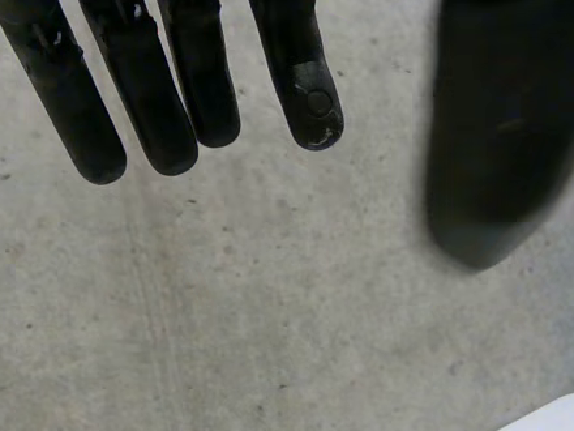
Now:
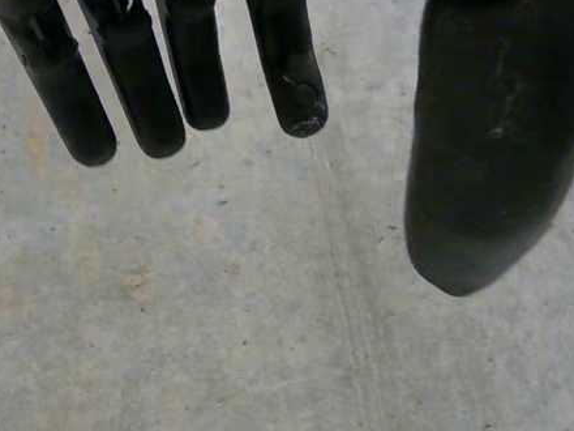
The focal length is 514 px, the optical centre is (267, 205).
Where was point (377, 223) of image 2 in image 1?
[176, 198]
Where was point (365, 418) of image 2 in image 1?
[162, 391]
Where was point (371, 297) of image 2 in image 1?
[169, 271]
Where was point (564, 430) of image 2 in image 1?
[350, 382]
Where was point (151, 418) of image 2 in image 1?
out of view
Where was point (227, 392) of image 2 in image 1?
[8, 380]
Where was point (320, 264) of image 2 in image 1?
[115, 240]
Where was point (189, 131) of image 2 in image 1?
out of view
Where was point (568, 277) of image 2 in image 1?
[357, 244]
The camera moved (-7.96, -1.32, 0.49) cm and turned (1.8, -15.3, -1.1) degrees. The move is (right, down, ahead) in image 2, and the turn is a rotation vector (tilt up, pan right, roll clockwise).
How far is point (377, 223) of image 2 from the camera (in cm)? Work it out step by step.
In image 1: (176, 198)
Lens distortion: small
With the camera's turn undone = (176, 198) rotated by (-1.8, 15.3, 1.1) degrees = (314, 214)
Shift in x = 314 - 377 = -63 px
Pixels from centre = 314 - 267 = 47 px
Depth = (focal length * move right - pixels from centre * move ahead) / shift = (514 * (-7.96) - 47 * 0.49) / (-63) = (-4091.44 - 23.03) / (-63) = -4114.47 / (-63) = 65.3 cm
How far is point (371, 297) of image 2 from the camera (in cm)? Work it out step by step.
In image 1: (169, 271)
Lens distortion: small
With the camera's turn undone = (169, 271) rotated by (-1.8, 15.3, 1.1) degrees = (306, 286)
Shift in x = 306 - 371 = -65 px
Pixels from centre = 306 - 267 = 39 px
Depth = (focal length * move right - pixels from centre * move ahead) / shift = (514 * (-7.96) - 39 * 0.49) / (-65) = (-4091.44 - 19.11) / (-65) = -4110.55 / (-65) = 63.2 cm
